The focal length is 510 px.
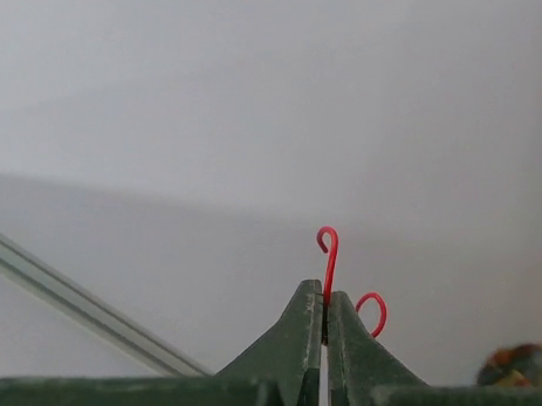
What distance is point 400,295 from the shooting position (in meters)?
0.74

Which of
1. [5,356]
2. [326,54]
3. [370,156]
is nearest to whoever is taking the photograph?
[326,54]

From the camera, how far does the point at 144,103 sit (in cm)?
64.8

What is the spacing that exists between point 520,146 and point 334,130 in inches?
10.42

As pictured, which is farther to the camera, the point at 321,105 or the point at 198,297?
the point at 198,297

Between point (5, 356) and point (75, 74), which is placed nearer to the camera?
point (75, 74)

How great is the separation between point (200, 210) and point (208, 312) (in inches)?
6.28

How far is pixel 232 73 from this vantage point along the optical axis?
63.8 cm

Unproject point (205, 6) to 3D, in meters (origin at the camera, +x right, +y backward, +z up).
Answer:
(-0.074, -0.614, 0.228)

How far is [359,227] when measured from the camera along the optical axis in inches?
27.89

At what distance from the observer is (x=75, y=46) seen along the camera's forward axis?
626 millimetres

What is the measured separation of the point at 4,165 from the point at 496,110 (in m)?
0.64

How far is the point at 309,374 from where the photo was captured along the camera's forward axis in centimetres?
8.2

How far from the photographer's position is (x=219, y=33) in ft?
2.04

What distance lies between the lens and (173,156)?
0.67m

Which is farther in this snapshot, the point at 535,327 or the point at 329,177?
the point at 535,327

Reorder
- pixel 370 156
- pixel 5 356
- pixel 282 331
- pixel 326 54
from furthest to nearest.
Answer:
pixel 5 356 > pixel 370 156 > pixel 326 54 > pixel 282 331

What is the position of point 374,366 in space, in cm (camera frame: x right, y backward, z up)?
(1.8, -8.4, -2.8)

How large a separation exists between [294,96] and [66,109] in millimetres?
277

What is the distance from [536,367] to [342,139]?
0.48m

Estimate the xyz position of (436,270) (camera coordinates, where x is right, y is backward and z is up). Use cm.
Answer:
(24.9, -73.4, -10.2)

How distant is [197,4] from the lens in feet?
2.01

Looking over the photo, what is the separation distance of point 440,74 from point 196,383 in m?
0.67
